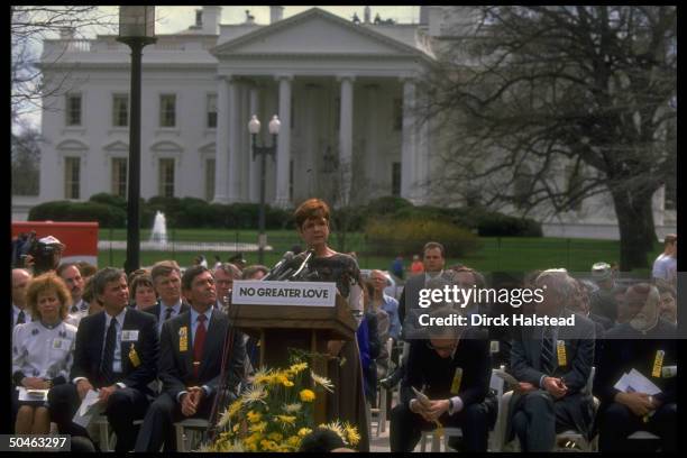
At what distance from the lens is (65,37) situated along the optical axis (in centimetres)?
3094

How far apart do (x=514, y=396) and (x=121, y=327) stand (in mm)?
3233

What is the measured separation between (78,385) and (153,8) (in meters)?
7.83

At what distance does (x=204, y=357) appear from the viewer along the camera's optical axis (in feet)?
58.7

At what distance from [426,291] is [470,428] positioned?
1652 mm

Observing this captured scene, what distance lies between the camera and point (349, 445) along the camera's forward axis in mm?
14315

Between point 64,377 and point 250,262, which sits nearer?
point 64,377

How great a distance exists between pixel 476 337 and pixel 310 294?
3.33 meters

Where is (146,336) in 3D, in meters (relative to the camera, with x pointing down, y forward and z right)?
(0.84, 18.56, -1.53)

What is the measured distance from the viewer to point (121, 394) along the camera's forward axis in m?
18.0

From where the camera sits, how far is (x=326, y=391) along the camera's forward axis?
14888 mm

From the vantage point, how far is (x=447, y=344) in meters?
17.0

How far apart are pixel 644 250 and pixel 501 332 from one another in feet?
188

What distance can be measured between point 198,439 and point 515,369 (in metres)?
2.49

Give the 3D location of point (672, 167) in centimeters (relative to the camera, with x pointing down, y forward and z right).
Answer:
(-164, 6367, 881)

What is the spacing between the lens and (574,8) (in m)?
79.2

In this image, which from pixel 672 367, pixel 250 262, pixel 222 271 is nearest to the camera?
pixel 672 367

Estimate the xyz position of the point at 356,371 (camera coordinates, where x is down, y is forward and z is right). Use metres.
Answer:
(0.91, 15.34, 0.08)

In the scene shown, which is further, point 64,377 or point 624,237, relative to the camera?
point 624,237

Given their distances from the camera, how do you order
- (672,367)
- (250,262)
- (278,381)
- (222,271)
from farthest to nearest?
(250,262) → (222,271) → (672,367) → (278,381)

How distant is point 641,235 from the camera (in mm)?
74933

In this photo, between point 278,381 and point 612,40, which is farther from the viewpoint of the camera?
point 612,40

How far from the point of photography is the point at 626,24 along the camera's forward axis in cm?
7807
